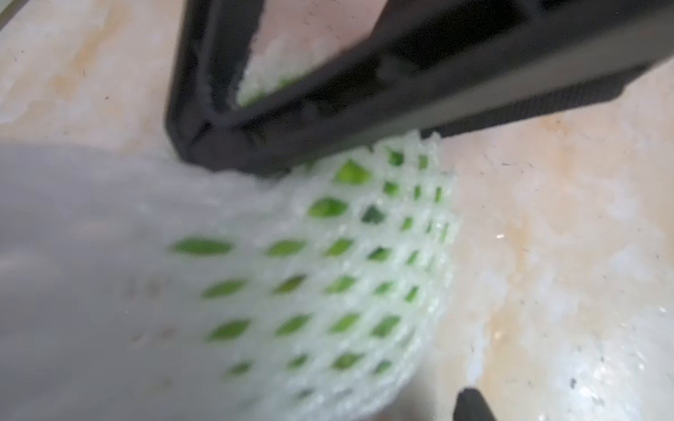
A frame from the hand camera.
Depth estimate for the point at (x=407, y=400), please. Use inches. Round it. Leave out the unit. -> 4
Work out how far the point at (x=173, y=100) is from the camera's viewpoint. Use inches. Round it. Leave out the unit. -> 3
Find the distance between the point at (x=435, y=340) and the camera. Use inches. Round it. Leave out the unit. -> 5
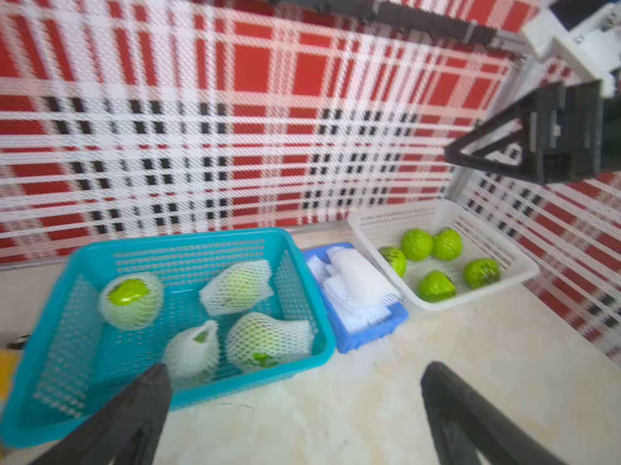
Depth estimate for the point at (x=373, y=403), please. Use inches. Round it. Leave out the unit. -> 16
Work out how far the point at (x=50, y=162) is from the camera's viewpoint. Use inches. Round it. Leave out the unit. -> 16
Find the distance between the point at (x=337, y=311) and the camera. Use inches. Round it. Leave out the unit. -> 18
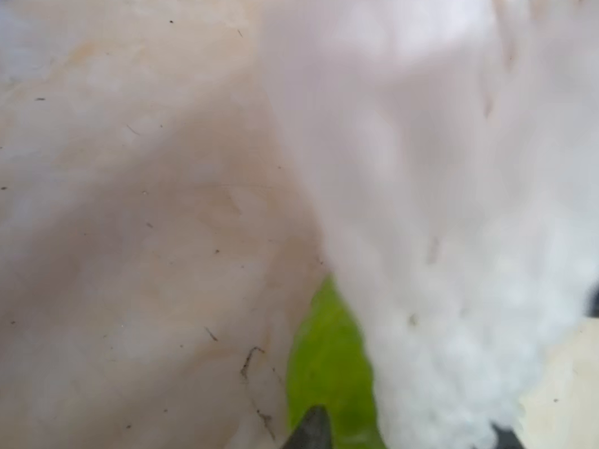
Depth estimate for the point at (x=132, y=279), please. Use inches. Round it. Leave out the unit. -> 7
Work out how far the point at (x=49, y=440) is from the camera's viewpoint. Use inches. Round it. Leave out the unit. -> 6
Find the distance between the point at (x=90, y=97) and the camera. Use inches. Round it. Leave out the unit. -> 8
